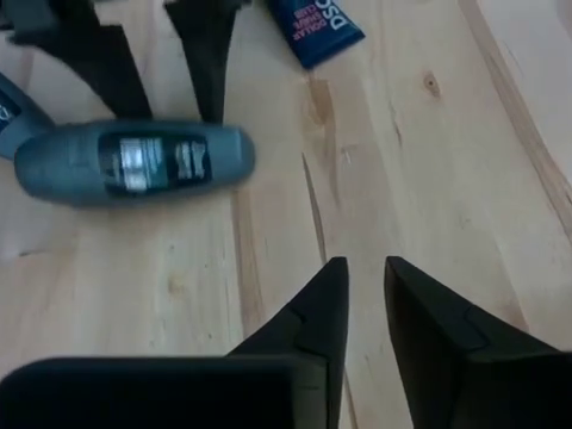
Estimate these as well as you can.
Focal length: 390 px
**Trimming the image upward from its lower edge, which of the dark blue tube or the dark grey oval deodorant bottle located at column 109, row 162 is the first to be trimmed off?**
the dark grey oval deodorant bottle

**To place a cup beside the dark grey oval deodorant bottle located at column 109, row 162 on the side away from the dark blue tube, should it go left or right of the dark grey oval deodorant bottle located at column 109, row 162 in the image?**
left

**If a level laser beam moves upward across the image from its bottom, which of the dark grey oval deodorant bottle located at column 109, row 162 or the dark blue tube does it cross first?**
the dark grey oval deodorant bottle

**If you walked around to the far side and faced the camera, would the dark blue tube be on your right or left relative to the dark grey oval deodorant bottle located at column 109, row 162?**
left

